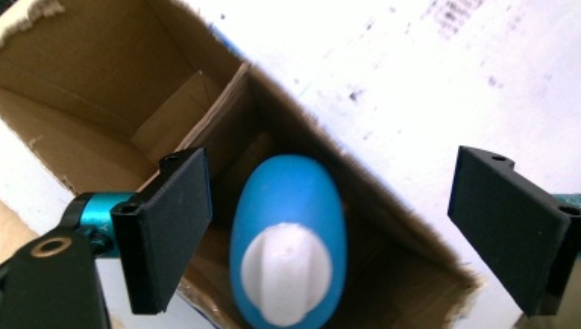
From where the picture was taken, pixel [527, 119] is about 32.1 cm away.
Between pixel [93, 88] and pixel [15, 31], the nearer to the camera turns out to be pixel [15, 31].
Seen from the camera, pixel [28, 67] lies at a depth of 18.2 cm.
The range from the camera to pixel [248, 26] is 32.9 cm.
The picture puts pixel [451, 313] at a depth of 15.6 cm.
